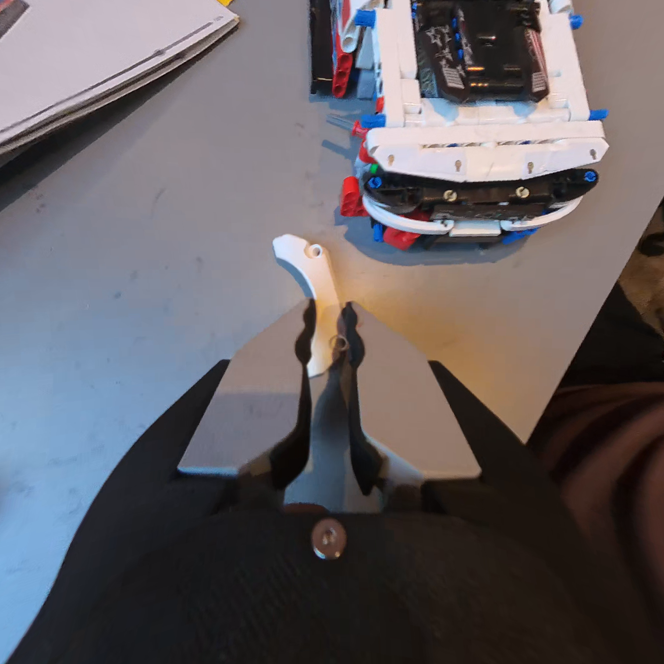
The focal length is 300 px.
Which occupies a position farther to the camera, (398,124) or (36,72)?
(36,72)

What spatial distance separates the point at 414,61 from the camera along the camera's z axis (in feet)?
0.413

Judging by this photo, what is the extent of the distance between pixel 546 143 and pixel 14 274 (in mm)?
251

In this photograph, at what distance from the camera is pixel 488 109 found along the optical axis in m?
0.126

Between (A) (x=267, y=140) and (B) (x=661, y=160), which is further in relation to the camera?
(B) (x=661, y=160)

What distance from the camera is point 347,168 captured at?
0.168 metres

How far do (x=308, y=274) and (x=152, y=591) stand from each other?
0.123 metres

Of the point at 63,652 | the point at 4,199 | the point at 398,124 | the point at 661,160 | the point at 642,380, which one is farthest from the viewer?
the point at 642,380

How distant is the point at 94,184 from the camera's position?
0.153 meters

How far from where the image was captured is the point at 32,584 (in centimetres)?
12.5

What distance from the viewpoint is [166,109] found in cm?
16.3

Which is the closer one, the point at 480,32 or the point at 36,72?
the point at 480,32

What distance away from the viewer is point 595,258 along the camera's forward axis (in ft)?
0.568

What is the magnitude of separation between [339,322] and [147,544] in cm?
10.8

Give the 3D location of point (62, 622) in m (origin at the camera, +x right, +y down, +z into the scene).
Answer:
(-0.040, 0.043, 0.044)

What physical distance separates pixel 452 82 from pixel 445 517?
150 millimetres

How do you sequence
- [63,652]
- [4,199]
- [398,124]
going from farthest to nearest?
[4,199] > [398,124] > [63,652]

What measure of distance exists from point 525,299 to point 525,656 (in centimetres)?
16.3

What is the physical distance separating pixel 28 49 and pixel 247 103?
110 millimetres

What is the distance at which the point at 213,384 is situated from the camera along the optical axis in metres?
0.086

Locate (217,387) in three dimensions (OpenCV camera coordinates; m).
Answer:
(-0.033, 0.016, 0.085)

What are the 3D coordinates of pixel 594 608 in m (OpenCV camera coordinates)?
(0.040, 0.043, 0.046)

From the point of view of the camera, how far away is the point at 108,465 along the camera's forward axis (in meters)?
0.135
